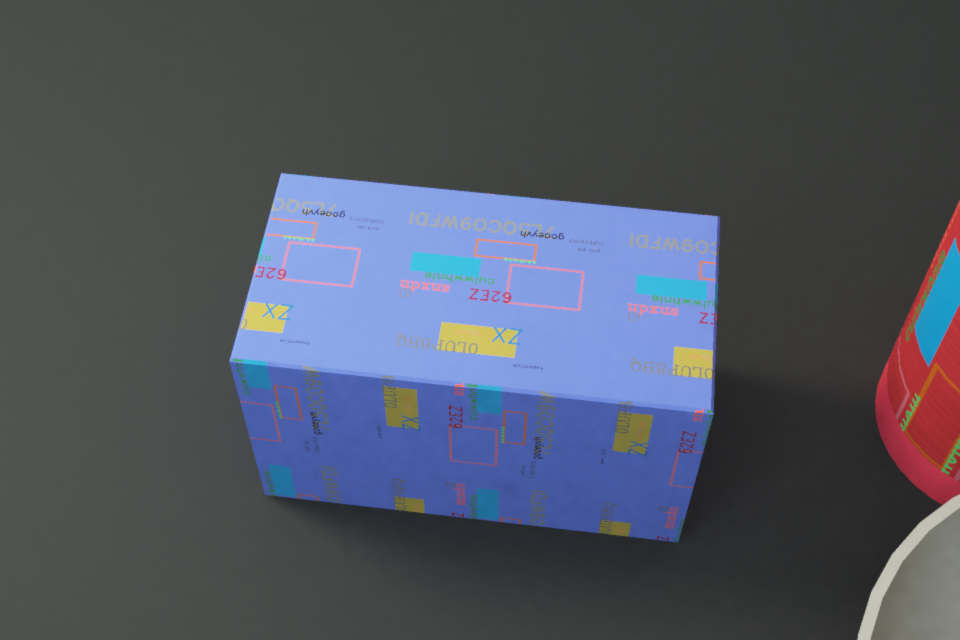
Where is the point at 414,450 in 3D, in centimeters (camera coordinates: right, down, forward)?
(-1.8, 3.5, 37.0)

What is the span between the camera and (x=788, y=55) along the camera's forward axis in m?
0.509

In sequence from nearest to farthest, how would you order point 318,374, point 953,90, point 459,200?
point 318,374 → point 459,200 → point 953,90

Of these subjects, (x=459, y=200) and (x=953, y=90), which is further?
(x=953, y=90)

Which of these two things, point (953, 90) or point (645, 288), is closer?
point (645, 288)

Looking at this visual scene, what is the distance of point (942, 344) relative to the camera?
36.5 cm

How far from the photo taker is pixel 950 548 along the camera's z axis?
364 millimetres

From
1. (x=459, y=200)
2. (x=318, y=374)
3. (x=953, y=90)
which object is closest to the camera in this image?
(x=318, y=374)

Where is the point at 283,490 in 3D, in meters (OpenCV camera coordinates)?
(-0.057, 0.049, 0.400)

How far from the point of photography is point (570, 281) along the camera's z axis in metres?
0.359

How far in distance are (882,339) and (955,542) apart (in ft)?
0.294

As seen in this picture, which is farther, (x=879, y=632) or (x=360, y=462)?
(x=360, y=462)

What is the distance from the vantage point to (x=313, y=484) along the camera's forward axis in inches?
15.52

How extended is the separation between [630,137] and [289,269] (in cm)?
17.0

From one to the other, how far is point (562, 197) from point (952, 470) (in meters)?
0.157

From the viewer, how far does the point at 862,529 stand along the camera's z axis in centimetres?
39.9

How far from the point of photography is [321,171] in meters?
0.476

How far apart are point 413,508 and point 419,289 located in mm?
75

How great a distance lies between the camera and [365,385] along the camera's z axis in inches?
13.63

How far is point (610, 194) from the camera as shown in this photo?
18.53 inches

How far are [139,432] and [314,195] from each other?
98 millimetres

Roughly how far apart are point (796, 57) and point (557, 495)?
216 mm

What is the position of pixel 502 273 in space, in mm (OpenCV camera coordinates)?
(6, -12, 360)
